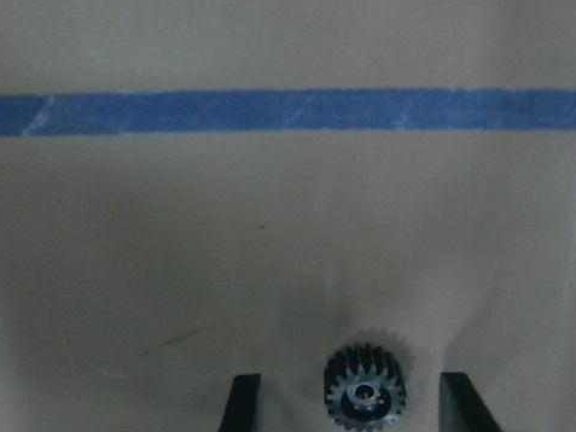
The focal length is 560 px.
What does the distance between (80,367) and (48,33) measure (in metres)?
0.090

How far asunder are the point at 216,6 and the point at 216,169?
38 millimetres

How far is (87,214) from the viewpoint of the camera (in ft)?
0.475

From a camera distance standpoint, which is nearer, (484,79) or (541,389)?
(484,79)

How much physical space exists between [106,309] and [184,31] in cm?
7.6

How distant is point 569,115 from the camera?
132mm

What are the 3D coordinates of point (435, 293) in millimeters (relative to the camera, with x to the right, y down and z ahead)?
(39, 21, 149)

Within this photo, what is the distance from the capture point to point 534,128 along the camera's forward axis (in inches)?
5.25

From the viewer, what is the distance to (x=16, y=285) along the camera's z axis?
0.152 meters

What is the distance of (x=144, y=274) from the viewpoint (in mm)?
150

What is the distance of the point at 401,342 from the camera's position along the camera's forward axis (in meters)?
0.154

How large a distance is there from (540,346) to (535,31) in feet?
0.276

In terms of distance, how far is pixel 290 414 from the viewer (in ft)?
0.535

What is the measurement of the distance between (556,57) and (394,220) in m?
0.054

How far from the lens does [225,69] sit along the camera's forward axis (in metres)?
0.132

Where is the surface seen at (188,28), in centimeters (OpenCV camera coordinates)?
(-2.3, -4.3, 12.9)

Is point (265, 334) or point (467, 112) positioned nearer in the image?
point (467, 112)

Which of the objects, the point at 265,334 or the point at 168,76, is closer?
the point at 168,76

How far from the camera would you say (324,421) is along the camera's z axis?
0.164 meters

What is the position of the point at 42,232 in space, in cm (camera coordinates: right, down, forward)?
(-6.3, 0.4, 14.7)

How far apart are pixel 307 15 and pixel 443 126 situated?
0.042 m
